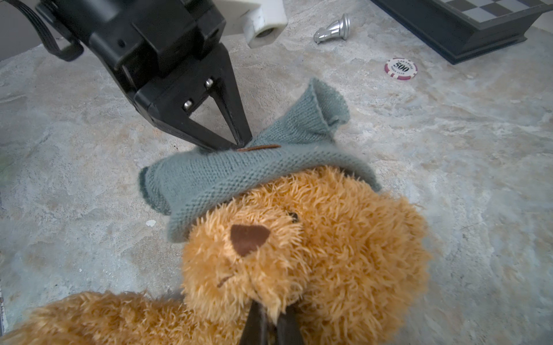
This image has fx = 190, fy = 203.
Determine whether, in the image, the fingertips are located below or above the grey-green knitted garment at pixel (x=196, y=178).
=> Below.
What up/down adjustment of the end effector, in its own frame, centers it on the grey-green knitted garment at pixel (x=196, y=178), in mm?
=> 44 mm up.
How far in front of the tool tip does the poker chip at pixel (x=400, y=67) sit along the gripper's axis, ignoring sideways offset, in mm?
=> 238 mm.
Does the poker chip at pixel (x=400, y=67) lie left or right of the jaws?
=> Right.
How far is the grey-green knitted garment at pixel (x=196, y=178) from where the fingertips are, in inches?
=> 2.6 in.
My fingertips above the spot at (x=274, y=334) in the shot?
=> Yes.
